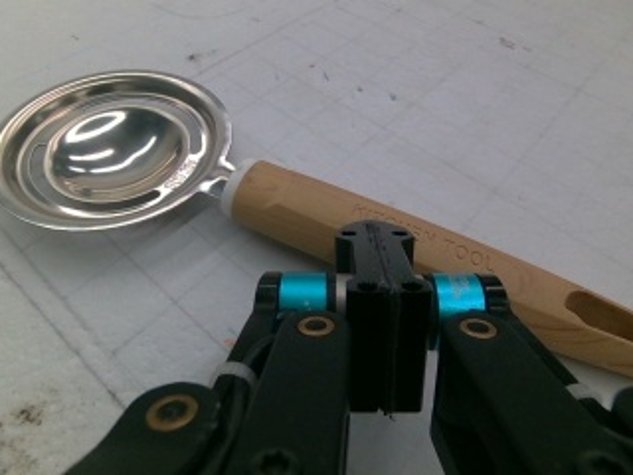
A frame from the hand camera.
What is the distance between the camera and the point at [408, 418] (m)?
Somewhere near 0.101 m.

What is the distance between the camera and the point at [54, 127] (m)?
Somewhere near 0.151 m.

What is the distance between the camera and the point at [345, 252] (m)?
Somewhere near 0.091 m.

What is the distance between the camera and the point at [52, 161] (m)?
Somewhere near 0.144 m.

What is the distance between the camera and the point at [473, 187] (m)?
Somewhere near 0.148 m.

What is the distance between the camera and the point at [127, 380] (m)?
Somewhere near 0.108 m.

